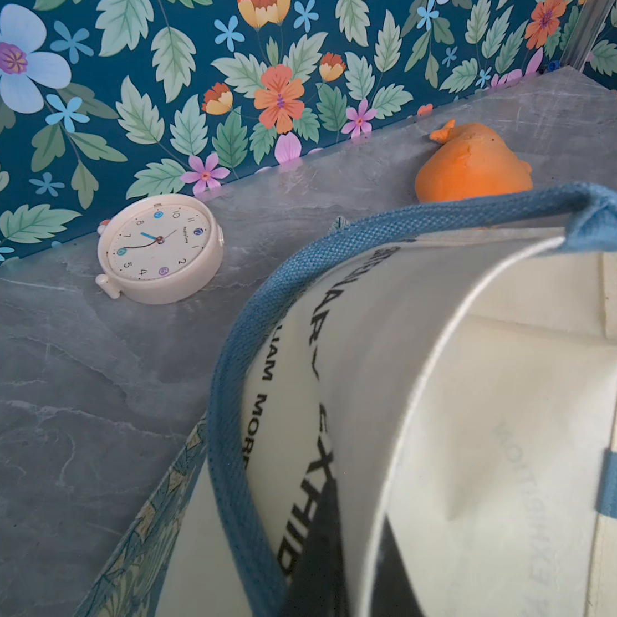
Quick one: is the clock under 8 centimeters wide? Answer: Nope
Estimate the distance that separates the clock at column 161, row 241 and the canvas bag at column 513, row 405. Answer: Around 38.7 centimeters.
